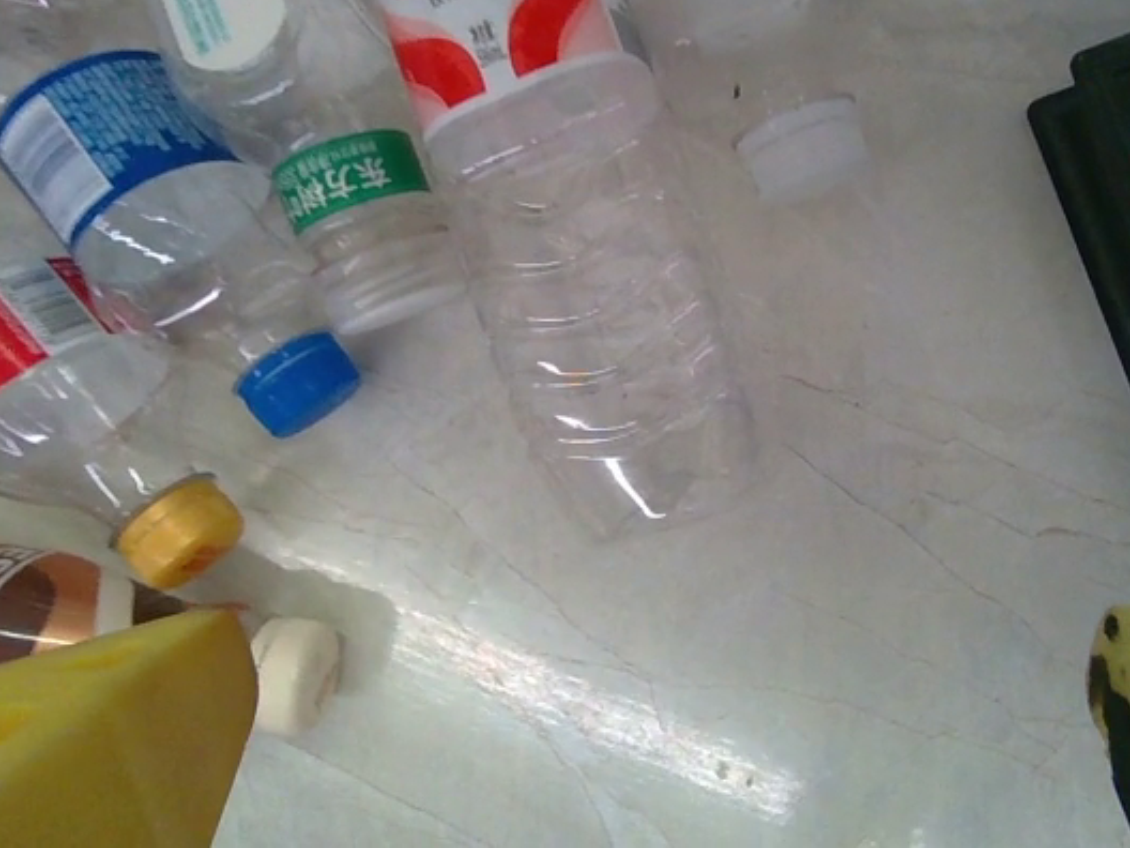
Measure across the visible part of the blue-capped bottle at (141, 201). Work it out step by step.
True size ≈ 4.8 cm
Opposite edges: (71, 252), (220, 145)
Size in pixels = √((220 - 71)² + (252 - 145)²) = 183 px
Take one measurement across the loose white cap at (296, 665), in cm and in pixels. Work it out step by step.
True size ≈ 3.2 cm
Opposite edges: (296, 619), (296, 735)
Size in pixels = 735 - 619 = 116 px
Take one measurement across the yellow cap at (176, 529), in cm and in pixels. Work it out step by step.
True size ≈ 2.6 cm
Opposite edges: (154, 498), (205, 569)
Size in pixels = √((205 - 154)² + (569 - 498)²) = 87 px
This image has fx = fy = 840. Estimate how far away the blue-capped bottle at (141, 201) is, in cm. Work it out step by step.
Depth = focal length · true size / size in pixels = 840 · 4.8 / 183 = 22.0 cm
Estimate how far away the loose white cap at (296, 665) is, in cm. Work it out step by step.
Depth = focal length · true size / size in pixels = 840 · 3.2 / 116 = 23.2 cm
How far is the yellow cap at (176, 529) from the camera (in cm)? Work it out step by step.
Depth = focal length · true size / size in pixels = 840 · 2.6 / 87 = 25.1 cm
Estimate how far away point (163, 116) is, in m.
0.230
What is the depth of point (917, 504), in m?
0.237
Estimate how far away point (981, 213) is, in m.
0.236
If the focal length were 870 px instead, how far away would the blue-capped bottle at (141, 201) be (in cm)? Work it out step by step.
Depth = focal length · true size / size in pixels = 870 · 4.8 / 183 = 22.8 cm
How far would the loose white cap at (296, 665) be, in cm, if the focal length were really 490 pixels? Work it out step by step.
Depth = focal length · true size / size in pixels = 490 · 3.2 / 116 = 13.5 cm
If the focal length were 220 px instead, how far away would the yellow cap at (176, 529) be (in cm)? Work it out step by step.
Depth = focal length · true size / size in pixels = 220 · 2.6 / 87 = 6.6 cm
